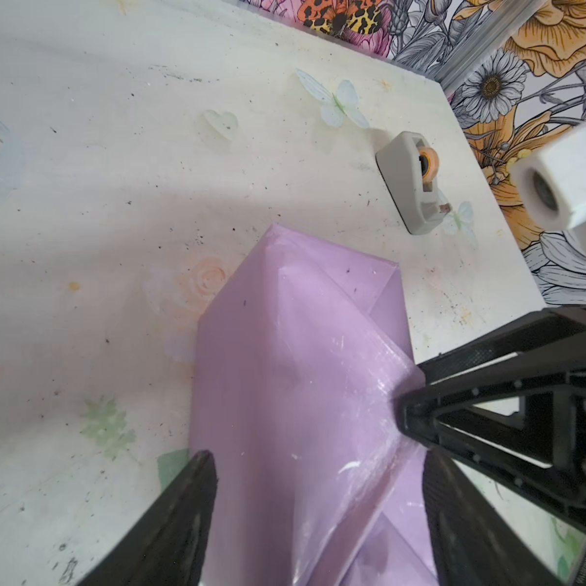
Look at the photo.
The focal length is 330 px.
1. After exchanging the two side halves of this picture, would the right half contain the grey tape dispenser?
no
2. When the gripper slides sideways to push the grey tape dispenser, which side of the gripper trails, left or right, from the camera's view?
left
